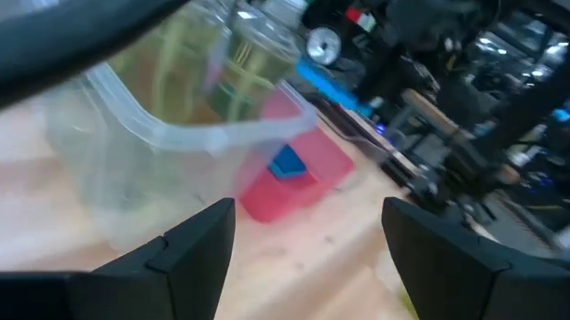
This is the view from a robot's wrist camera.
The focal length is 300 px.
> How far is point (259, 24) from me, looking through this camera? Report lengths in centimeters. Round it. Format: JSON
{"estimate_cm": 24}
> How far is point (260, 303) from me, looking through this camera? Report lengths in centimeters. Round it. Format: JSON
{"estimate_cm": 28}
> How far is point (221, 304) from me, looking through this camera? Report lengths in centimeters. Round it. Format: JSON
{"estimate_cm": 26}
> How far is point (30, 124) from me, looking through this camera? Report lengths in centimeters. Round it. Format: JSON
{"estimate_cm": 30}
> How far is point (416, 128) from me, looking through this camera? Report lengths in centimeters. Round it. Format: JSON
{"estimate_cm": 262}
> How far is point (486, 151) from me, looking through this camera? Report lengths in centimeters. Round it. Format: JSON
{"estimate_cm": 55}
